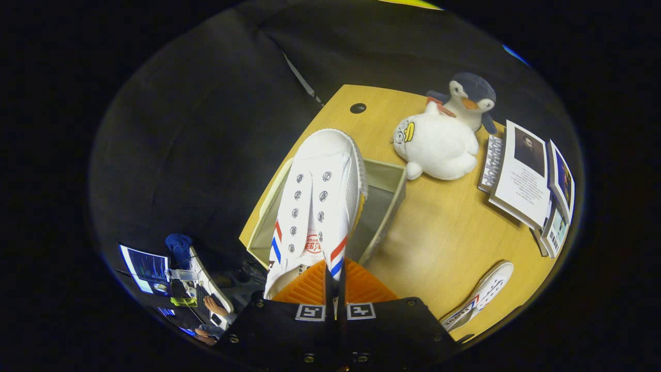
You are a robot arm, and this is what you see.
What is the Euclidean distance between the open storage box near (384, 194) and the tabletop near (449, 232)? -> 0.189m
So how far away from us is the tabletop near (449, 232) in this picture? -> 0.308m
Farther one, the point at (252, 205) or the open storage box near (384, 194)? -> the point at (252, 205)
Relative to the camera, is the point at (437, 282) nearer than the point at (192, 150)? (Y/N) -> Y
